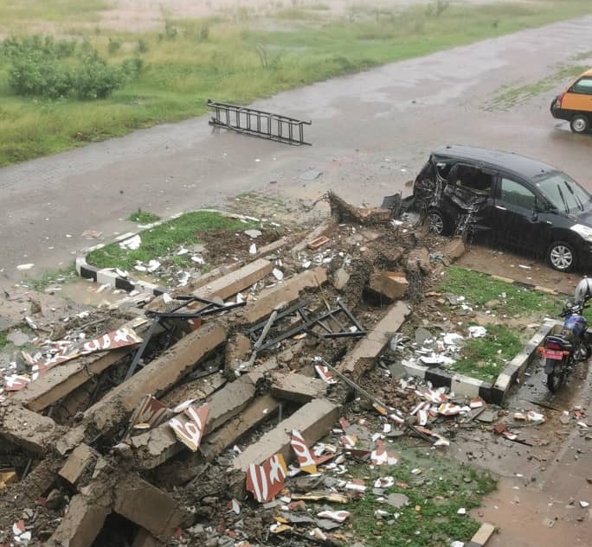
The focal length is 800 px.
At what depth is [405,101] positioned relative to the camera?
27.5 metres

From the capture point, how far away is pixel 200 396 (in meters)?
8.88

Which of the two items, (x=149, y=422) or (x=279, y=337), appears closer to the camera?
(x=149, y=422)

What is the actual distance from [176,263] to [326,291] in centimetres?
360

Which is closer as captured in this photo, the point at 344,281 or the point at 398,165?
the point at 344,281

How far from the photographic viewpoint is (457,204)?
1469 cm

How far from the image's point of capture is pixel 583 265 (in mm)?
13680

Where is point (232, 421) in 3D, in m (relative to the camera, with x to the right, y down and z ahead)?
(-0.69, 1.60, 8.61)

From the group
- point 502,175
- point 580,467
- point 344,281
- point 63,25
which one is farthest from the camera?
point 63,25

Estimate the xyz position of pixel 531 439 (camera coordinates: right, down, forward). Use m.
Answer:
(2.72, 1.92, 9.19)

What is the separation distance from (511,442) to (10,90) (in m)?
22.6

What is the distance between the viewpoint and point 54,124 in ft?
73.8

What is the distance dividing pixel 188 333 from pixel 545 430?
4445mm

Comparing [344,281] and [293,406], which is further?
[344,281]

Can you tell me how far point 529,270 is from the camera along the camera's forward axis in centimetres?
1397

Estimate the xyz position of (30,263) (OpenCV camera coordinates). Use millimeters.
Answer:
(-4686, -168, 14078)

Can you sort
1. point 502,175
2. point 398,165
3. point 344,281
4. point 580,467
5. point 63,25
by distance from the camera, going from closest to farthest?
point 580,467
point 344,281
point 502,175
point 398,165
point 63,25

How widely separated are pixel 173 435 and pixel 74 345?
9.47 feet

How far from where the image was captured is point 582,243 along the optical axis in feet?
44.4

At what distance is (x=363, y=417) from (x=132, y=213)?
875cm

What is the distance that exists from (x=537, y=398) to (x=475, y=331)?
1553mm

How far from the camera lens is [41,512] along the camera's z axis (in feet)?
23.9

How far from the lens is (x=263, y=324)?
10.1m
